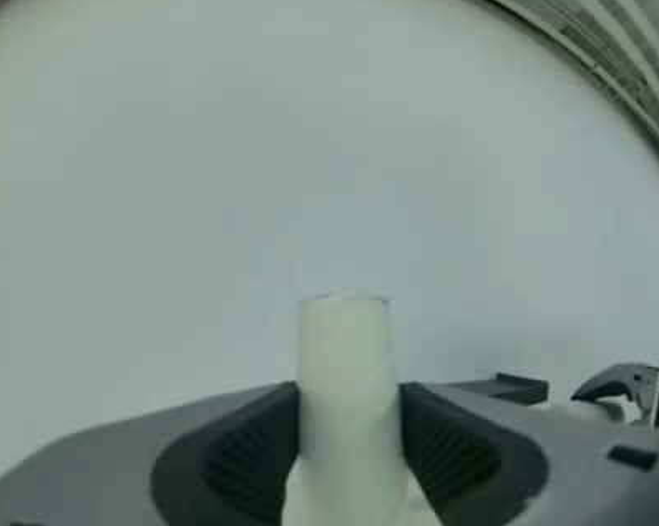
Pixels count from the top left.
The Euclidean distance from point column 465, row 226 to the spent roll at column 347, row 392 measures 0.31 m.
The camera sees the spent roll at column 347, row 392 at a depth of 0.10 m.
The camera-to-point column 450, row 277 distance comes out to 0.30 m.
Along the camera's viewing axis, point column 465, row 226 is 0.32 m out.
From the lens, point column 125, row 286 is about 0.25 m away.
